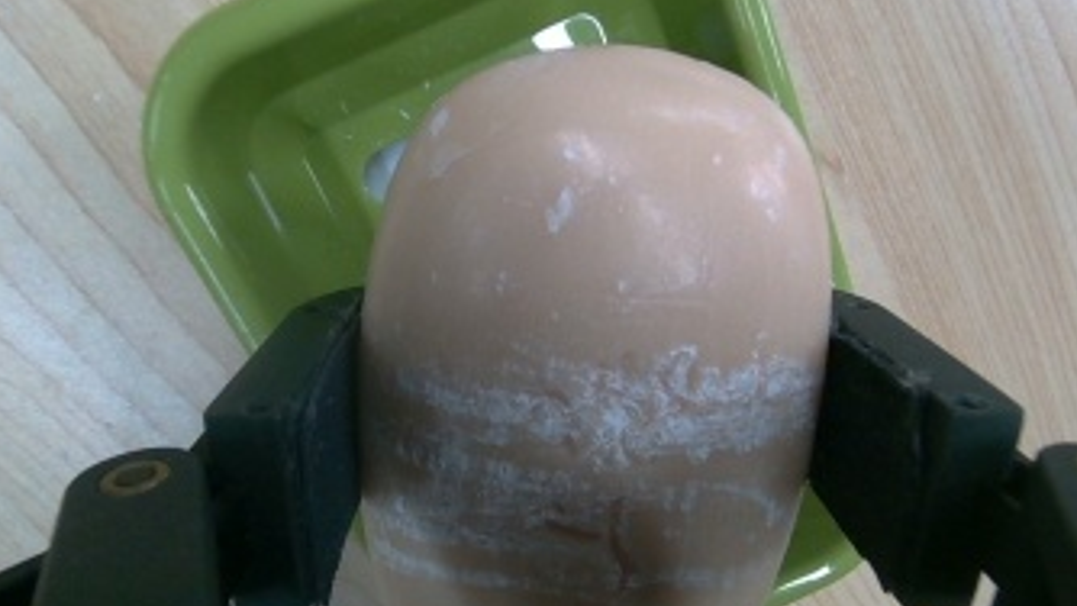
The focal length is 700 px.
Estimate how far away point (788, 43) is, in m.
0.14
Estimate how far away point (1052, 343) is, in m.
0.16
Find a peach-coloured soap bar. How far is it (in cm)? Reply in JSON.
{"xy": [601, 278], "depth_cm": 6.8}
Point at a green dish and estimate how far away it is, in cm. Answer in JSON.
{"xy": [301, 82], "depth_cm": 11.4}
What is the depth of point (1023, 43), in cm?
14.3
